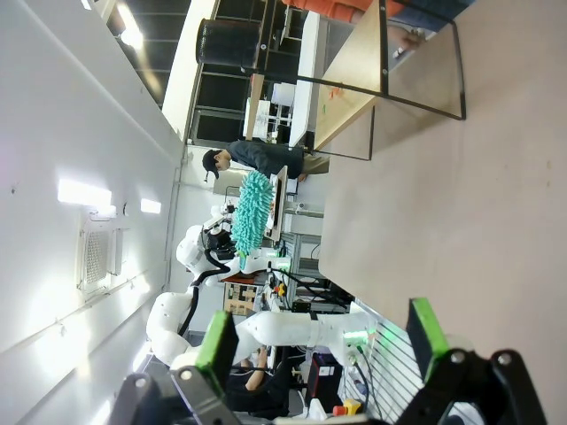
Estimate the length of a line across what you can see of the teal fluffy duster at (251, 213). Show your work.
Real size ≈ 9.1 cm
Opposite edges: (237, 210), (268, 217)
Apparent size = √((268 - 237)² + (217 - 210)²) = 32 px
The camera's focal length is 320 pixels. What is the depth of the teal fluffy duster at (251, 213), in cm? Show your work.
Depth = focal length × real size / apparent size = 320 × 9.1 / 32 = 91.0 cm
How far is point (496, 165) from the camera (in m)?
0.366
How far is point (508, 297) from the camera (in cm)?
31.8
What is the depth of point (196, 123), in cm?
583.1
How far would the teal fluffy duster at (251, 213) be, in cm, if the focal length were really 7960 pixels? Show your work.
Depth = focal length × real size / apparent size = 7960 × 9.1 / 32 = 2263.6 cm
